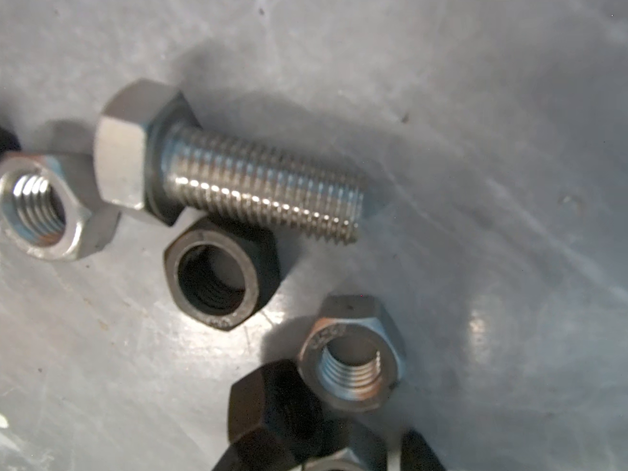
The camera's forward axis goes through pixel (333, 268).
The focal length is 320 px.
### Give the vector from the gripper fingertips to the black nut in centimeters, in the camera frame with x right, y down, z forward.
(-1.2, -1.6, -1.8)

### What is the position of the silver bolt expressed in the camera frame? Axes: x right, y down, z forward. Answer in centimeters.
(-1.4, -1.4, 6.2)

### Report the vector from the camera to the black nuts as three numbers in centimeters, with axes x right, y down, z forward.
(-1.4, 0.0, 7.0)

